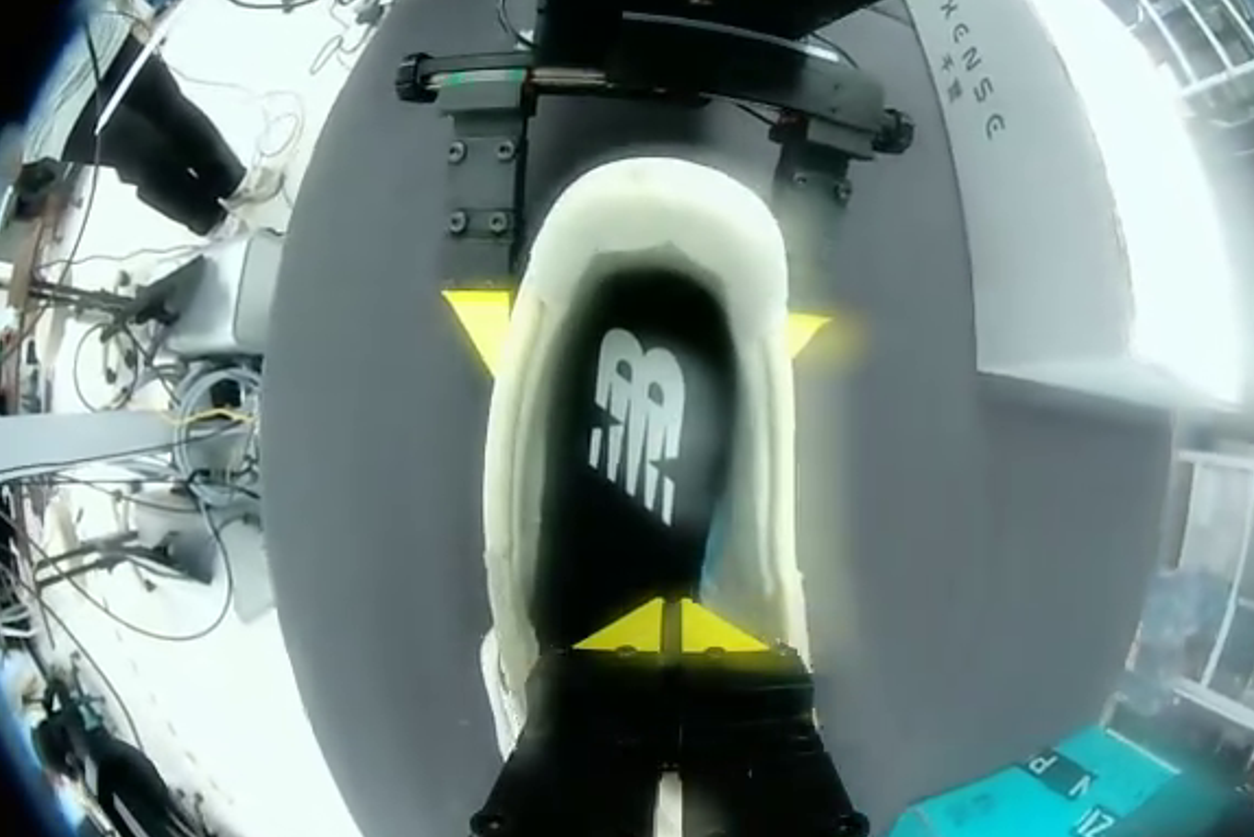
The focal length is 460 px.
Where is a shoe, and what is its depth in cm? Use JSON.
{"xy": [641, 411], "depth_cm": 14.0}
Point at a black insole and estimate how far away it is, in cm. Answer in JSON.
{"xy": [645, 368], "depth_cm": 14.0}
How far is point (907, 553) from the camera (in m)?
0.206
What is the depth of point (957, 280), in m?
0.204
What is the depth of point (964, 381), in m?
0.206
